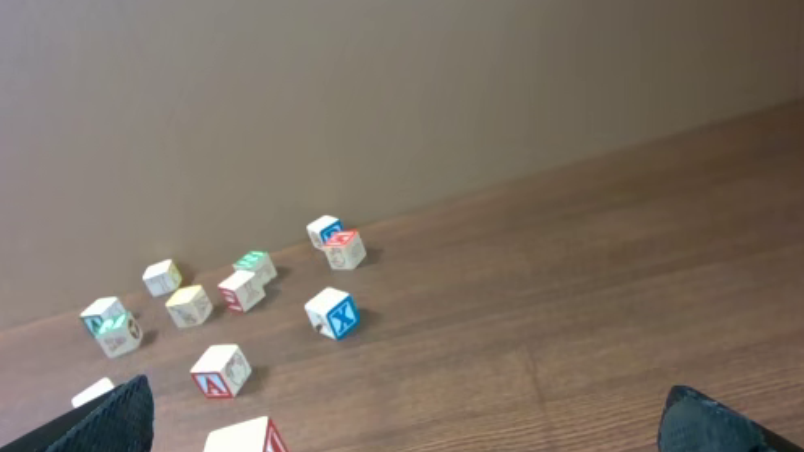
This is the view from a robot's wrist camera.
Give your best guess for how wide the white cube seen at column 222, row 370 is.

4.3 centimetres.

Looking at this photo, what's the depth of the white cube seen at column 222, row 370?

41.2 centimetres.

